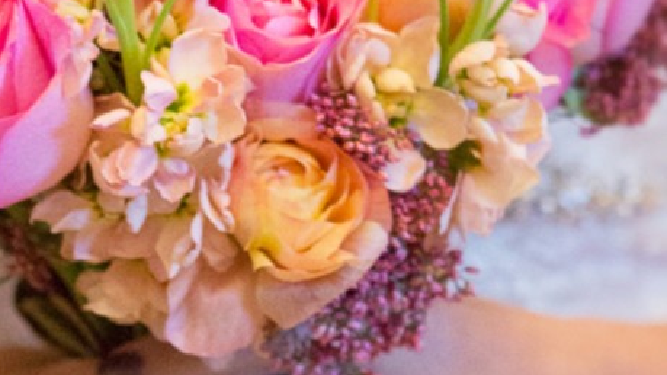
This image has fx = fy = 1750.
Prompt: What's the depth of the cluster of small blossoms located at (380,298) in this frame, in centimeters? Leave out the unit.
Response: 35.6

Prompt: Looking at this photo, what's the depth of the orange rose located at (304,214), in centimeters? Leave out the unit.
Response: 33.9

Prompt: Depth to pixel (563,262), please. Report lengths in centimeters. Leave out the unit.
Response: 53.2

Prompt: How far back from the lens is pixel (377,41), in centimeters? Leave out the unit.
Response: 34.2

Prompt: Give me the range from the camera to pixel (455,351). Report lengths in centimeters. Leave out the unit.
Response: 46.0

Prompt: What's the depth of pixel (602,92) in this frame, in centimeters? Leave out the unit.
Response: 41.1

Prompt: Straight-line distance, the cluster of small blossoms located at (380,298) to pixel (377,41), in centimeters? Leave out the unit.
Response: 5.3

